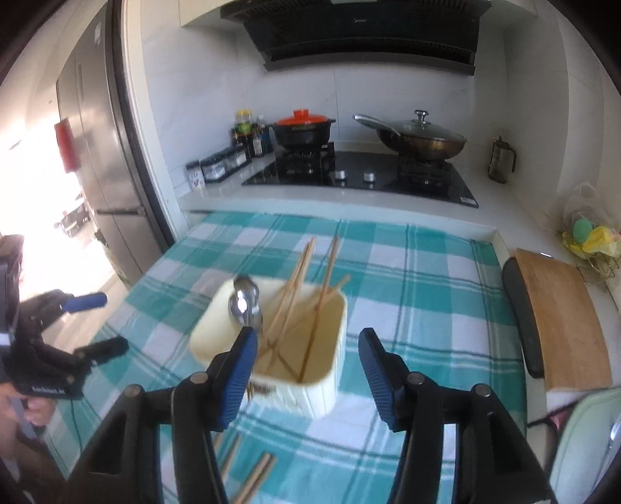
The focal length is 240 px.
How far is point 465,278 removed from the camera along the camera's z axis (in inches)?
16.48

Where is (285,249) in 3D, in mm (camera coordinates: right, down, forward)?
(-51, -45, 551)

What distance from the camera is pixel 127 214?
2.901 ft

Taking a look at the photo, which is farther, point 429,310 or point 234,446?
point 429,310

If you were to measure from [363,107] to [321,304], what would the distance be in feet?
3.19

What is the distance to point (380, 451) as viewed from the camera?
8.73 inches

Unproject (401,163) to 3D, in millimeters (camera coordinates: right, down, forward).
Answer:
(310, -344, 683)

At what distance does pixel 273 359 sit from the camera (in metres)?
0.29

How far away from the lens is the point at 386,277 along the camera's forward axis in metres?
0.45

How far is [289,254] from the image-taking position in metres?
0.54

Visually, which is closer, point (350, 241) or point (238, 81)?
point (350, 241)

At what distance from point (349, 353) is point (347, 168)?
0.66 metres

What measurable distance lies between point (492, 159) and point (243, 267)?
1.02 m

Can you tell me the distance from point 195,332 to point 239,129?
1.02 m

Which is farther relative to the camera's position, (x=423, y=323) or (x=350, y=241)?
(x=350, y=241)

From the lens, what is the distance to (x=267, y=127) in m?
1.02

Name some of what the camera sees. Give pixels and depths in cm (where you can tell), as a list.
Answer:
- metal spoon (245, 304): 30.8 cm
- cream square utensil holder (272, 349): 30.1 cm
- wooden cutting board (559, 322)
- fridge (97, 155)

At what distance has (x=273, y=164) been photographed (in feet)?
2.90
